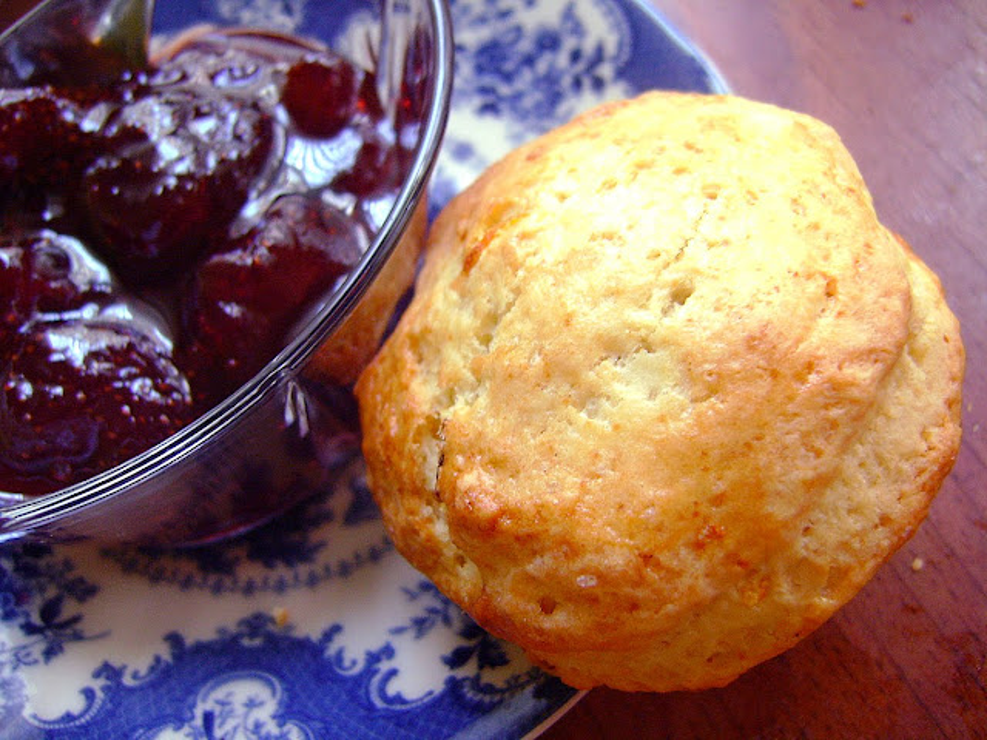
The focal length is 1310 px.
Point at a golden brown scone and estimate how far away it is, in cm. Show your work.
Location: (663, 393)
Edges: (474, 615), (853, 167)
Size in pixels = √((853 - 474)² + (615 - 167)²) = 587 px
True size ≈ 6.2 cm
Distance = focal length · true size / size in pixels = 1310 · 6.2 / 587 = 13.8 cm
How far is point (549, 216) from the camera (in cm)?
14.7
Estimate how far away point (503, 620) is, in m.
0.142
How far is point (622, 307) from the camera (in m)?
0.138
